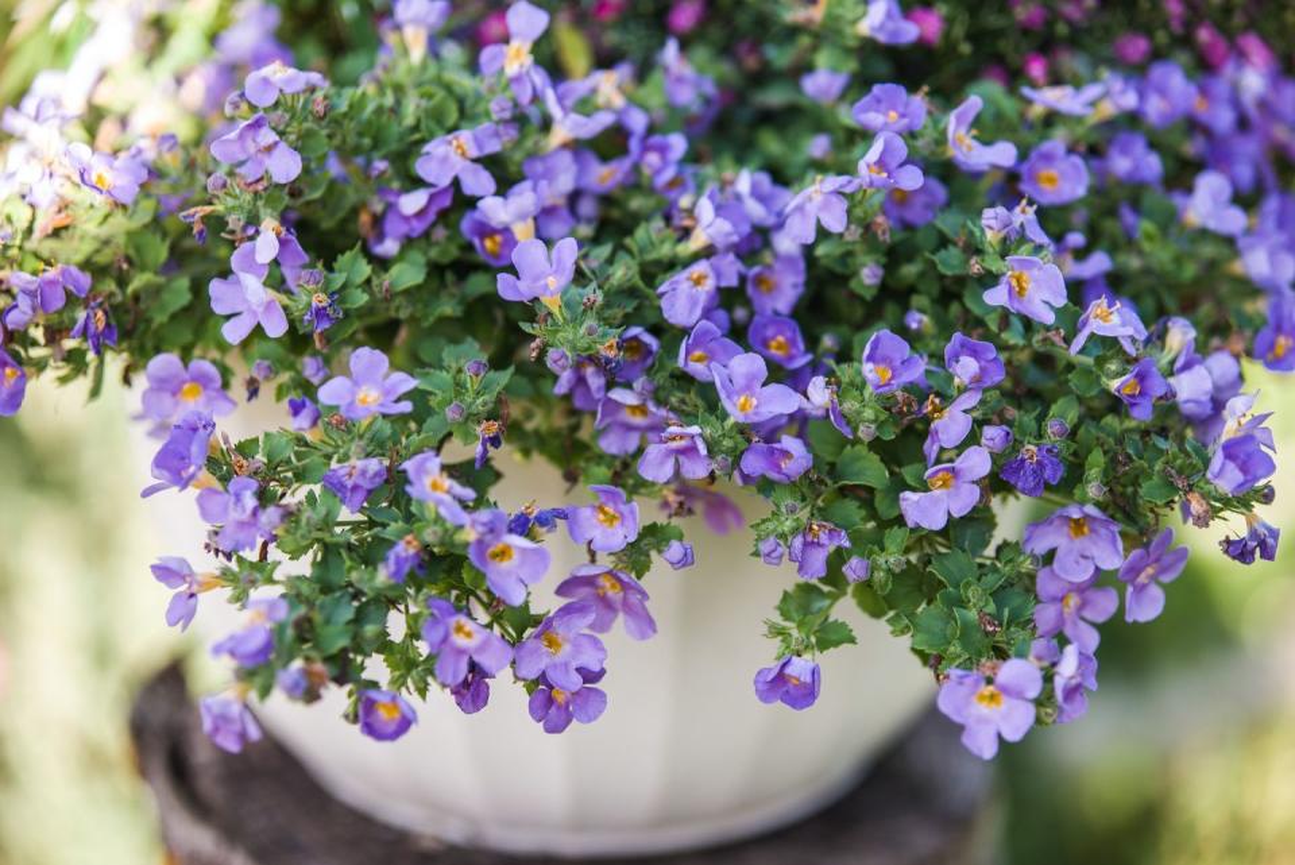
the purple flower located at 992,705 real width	0.02 m
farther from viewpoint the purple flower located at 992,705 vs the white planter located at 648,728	The white planter
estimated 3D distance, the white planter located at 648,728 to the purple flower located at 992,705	0.16 m
